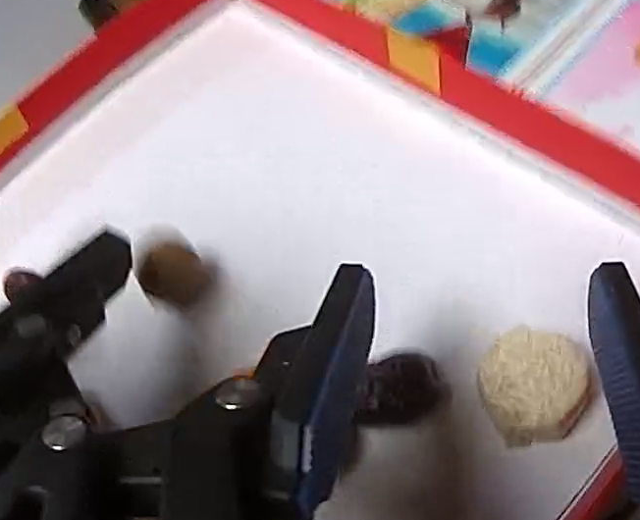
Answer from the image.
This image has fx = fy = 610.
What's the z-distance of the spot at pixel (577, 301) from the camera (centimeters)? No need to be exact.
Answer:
Approx. 15 cm
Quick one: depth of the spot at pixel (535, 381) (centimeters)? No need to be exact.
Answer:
Approx. 14 cm
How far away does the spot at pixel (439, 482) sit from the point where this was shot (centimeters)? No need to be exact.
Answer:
Approx. 14 cm
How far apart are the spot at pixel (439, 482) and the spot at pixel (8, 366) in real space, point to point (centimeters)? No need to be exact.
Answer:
Approx. 10 cm
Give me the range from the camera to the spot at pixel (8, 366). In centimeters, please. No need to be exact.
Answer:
Approx. 11 cm
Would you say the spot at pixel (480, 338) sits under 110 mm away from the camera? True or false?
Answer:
False
